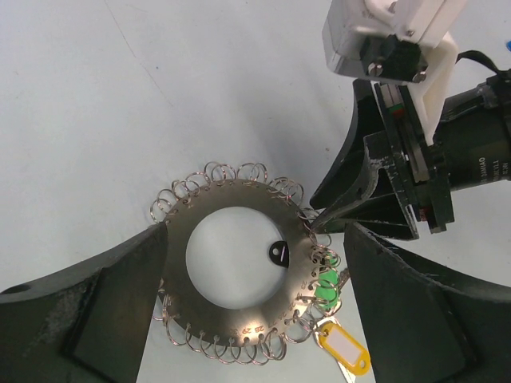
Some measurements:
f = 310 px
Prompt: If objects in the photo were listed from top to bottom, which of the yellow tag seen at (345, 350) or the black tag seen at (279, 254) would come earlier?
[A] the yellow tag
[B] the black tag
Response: B

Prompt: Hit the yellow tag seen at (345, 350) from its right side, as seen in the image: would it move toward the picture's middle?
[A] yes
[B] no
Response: A

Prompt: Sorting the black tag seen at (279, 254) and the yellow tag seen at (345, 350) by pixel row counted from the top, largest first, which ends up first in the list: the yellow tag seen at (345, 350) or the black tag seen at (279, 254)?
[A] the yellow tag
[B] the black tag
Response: A

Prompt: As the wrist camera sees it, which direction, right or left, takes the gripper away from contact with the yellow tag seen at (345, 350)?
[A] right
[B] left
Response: B

